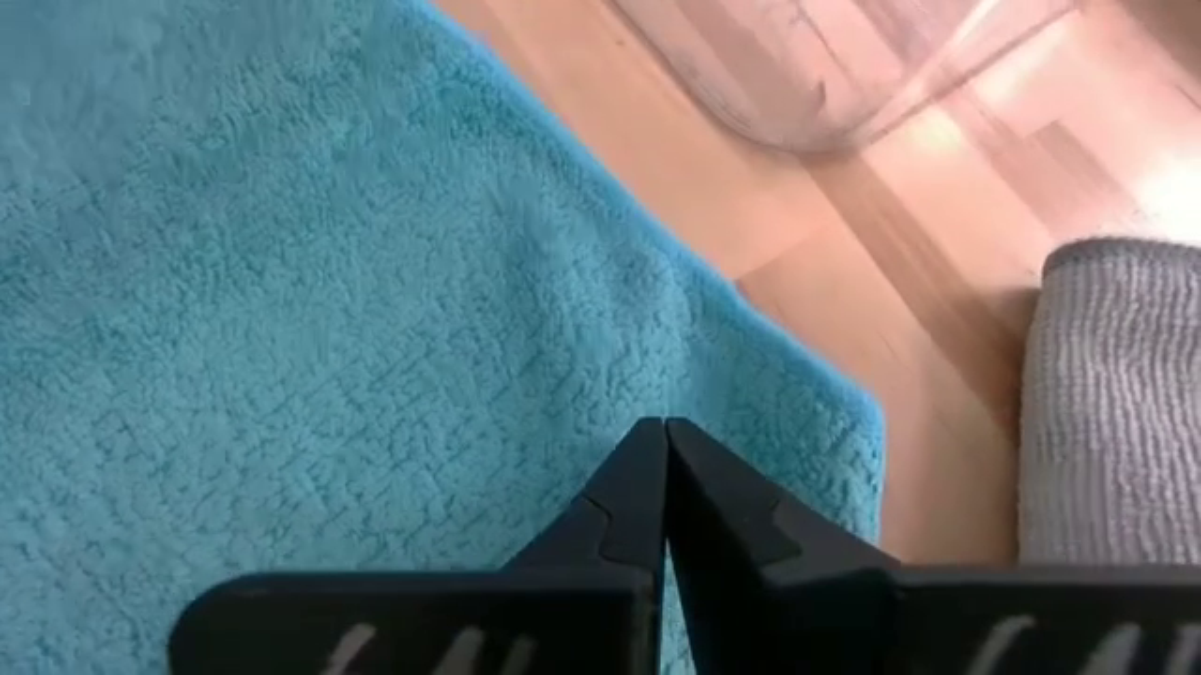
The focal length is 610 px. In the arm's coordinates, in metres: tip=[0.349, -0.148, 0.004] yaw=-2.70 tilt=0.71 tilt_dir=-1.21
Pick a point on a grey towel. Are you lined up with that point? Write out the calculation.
Grey towel: at (1108, 392)
Going straight down, the gripper lands at: (655, 454)
Gap right in the picture ≈ 0.086 m
Gap up in the picture ≈ 0.010 m
Picture right, in the arm's axes = (cos(yaw), sin(yaw)) = (cos(-2.70), sin(-2.70)) = (-0.904, -0.427)
Picture up, in the arm's axes = (-sin(yaw), cos(yaw)) = (0.427, -0.904)
Move = gap right · picture right + gap up · picture up = 0.086 · (-0.904, -0.427) + 0.010 · (0.427, -0.904) = (-0.073, -0.046) m
New position = tip + move = (0.349, -0.148) + (-0.073, -0.046) = (0.276, -0.194) m
Distance to move = √((-0.073)² + (-0.046)²) = 0.086 m
Lined up (within 0.02 m)? 0.086 ≥ 0.02, so no
